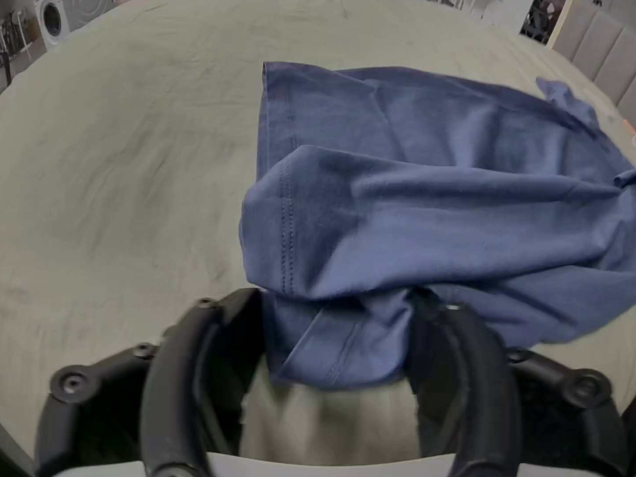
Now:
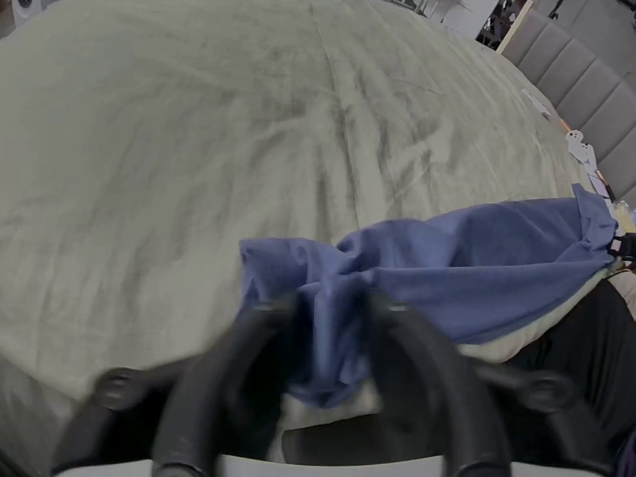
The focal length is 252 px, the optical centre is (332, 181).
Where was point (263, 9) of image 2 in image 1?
[287, 18]
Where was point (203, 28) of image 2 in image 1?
[212, 48]
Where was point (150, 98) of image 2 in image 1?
[133, 153]
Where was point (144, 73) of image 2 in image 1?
[133, 115]
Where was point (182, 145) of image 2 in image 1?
[162, 232]
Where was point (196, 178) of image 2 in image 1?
[178, 292]
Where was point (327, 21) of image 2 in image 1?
[366, 25]
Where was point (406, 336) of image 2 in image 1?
on the gripper
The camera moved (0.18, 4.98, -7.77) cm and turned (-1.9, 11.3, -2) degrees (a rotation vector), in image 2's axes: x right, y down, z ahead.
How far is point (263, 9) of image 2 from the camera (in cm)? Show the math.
In image 1: (287, 18)
Lens distortion: too large to triangulate
Estimated depth ≈ 40.0 cm
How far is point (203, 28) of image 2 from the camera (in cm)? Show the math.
In image 1: (212, 48)
Lens distortion: too large to triangulate
Estimated depth ≈ 30.2 cm
